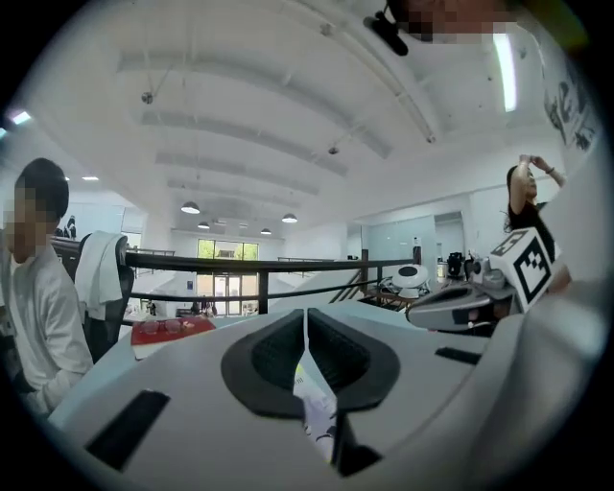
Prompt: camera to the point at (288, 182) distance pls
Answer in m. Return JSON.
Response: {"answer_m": 4.849}

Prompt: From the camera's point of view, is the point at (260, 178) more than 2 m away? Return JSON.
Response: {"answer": true}

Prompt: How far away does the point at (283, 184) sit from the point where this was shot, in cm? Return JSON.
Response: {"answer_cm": 478.6}

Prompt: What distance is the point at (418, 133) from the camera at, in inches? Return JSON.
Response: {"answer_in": 87.0}

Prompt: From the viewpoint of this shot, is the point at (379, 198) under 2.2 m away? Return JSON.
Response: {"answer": false}

